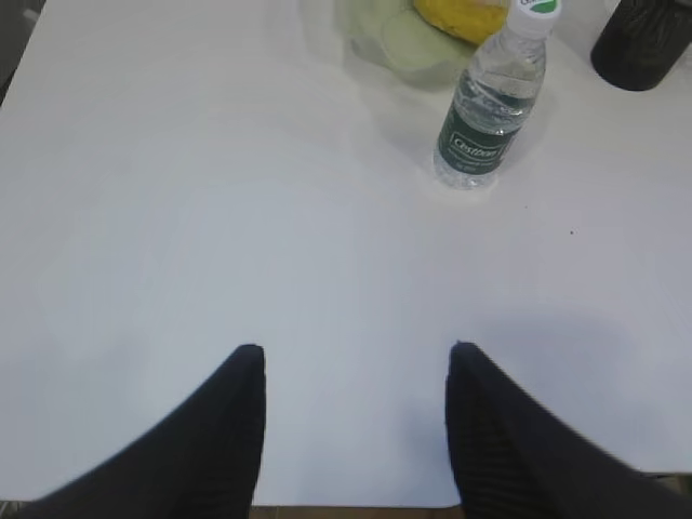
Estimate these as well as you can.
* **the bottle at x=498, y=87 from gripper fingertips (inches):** 12.6
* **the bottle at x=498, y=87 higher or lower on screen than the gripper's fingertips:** higher
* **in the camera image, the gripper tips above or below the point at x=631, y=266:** below
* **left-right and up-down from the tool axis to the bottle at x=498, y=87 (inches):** 4.2 to the right / 1.5 up
